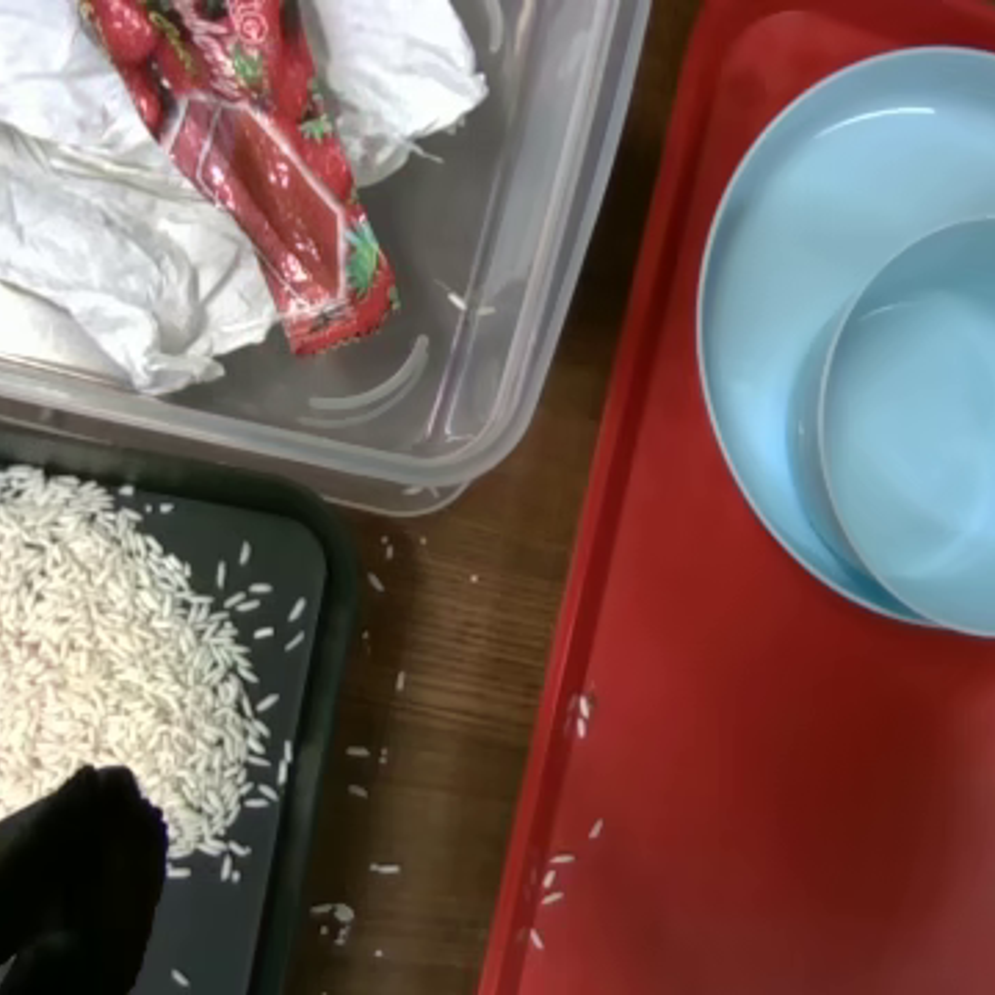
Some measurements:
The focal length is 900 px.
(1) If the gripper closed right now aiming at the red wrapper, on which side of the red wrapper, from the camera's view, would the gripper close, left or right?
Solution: Right.
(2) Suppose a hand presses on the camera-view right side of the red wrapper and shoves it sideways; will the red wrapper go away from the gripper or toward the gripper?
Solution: Away from the gripper.
